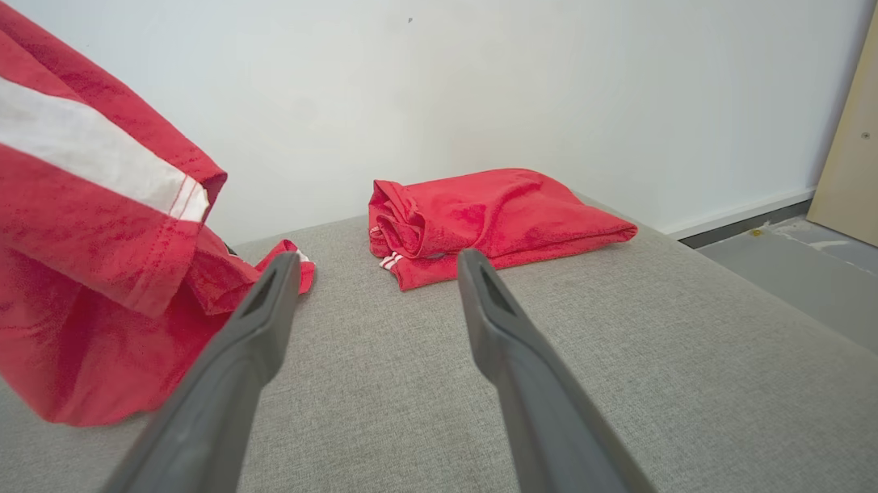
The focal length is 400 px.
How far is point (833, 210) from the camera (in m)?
0.803
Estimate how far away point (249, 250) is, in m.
0.434
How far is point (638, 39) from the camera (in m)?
0.615
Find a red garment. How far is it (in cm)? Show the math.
Pixel: (505, 212)
Opposite edges: (370, 237), (613, 215)
Apparent size = √((613 - 370)² + (237 - 215)²) = 244 px
Real size ≈ 21.0 cm
Depth = focal length × real size / apparent size = 400 × 21.0 / 244 = 34.4 cm
